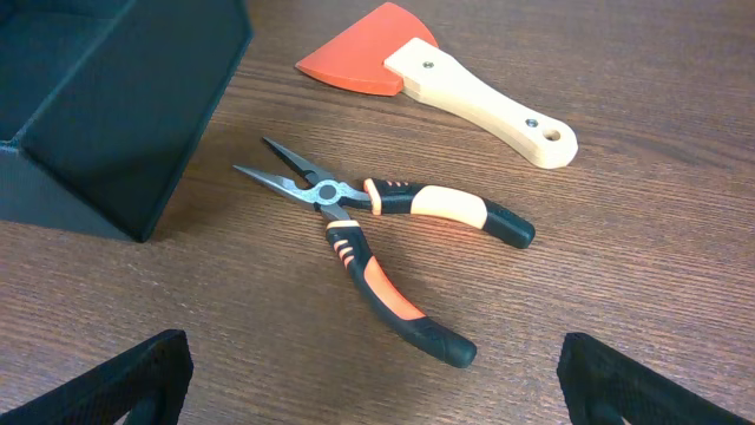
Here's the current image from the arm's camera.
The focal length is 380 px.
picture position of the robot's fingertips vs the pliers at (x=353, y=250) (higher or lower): Lower.
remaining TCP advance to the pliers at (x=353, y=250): 0.09 meters.
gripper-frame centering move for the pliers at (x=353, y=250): 0.01 meters left and 0.02 meters down.
